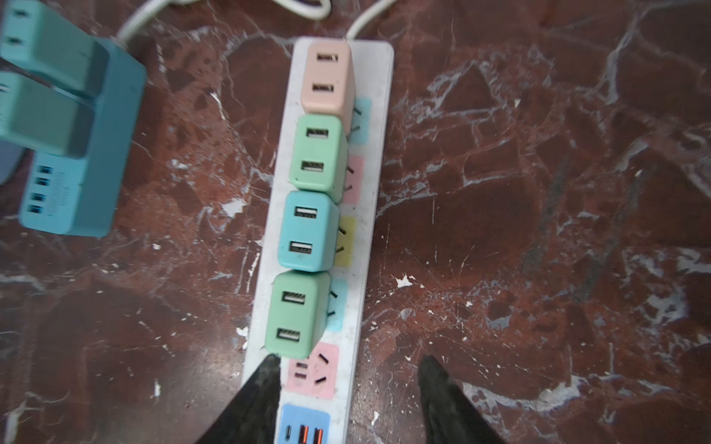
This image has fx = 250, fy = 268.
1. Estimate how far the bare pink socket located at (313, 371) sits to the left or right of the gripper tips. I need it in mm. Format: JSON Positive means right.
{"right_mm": -21}
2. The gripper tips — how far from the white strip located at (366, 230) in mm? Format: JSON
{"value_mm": 97}
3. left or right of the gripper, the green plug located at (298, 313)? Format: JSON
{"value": "left"}
